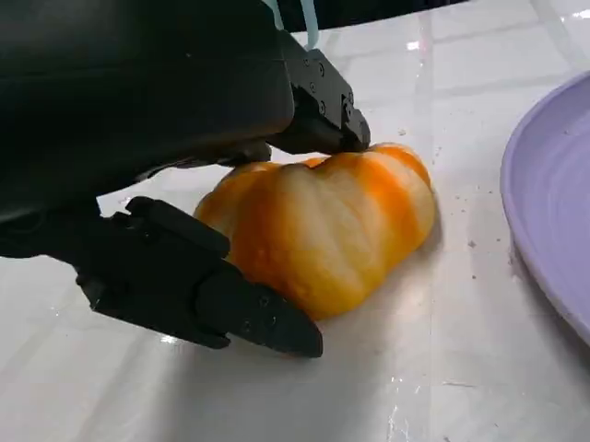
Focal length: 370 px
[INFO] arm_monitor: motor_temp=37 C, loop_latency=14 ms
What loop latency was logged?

The logged loop latency was 14 ms.

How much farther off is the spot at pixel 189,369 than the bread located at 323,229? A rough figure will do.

~3 cm.

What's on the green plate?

The plate is purple, and its visible part looks empty.

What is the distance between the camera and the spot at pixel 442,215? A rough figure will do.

~17 cm.

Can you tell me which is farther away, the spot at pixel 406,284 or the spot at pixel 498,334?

The spot at pixel 406,284.

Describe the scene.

A black gripper has its fingers around a golden-brown, bread-like item on a shiny white surface. Part of a light purple plate or shallow dish is visible at the right edge.

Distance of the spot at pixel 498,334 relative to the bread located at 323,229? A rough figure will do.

~7 cm.

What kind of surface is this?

A shiny white surface

